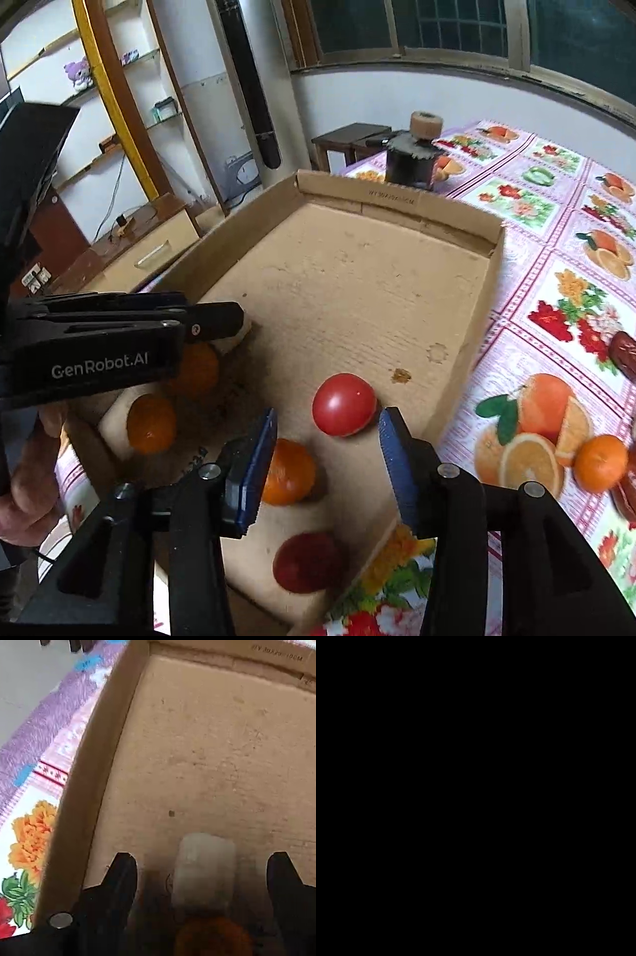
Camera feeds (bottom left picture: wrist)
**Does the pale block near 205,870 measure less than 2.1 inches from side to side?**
yes

